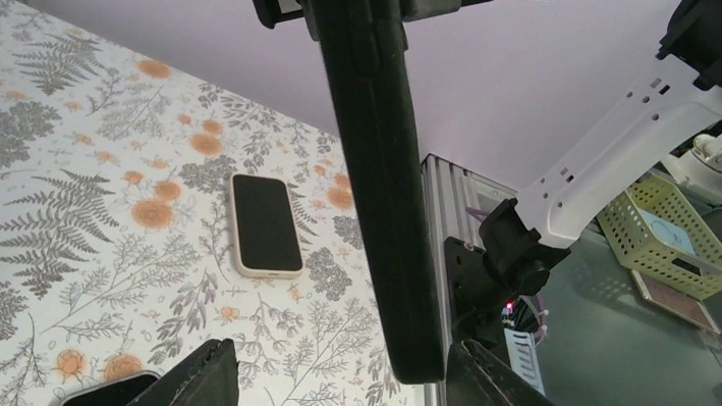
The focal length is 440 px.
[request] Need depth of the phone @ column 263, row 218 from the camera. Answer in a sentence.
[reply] In this image, the depth of the phone @ column 263, row 218 is roughly 517 mm.
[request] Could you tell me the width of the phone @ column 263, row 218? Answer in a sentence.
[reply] The physical width of the phone @ column 263, row 218 comes out to 74 mm.
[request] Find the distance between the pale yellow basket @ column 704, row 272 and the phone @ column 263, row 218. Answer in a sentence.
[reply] Going straight from the pale yellow basket @ column 704, row 272 to the phone @ column 263, row 218 covers 781 mm.
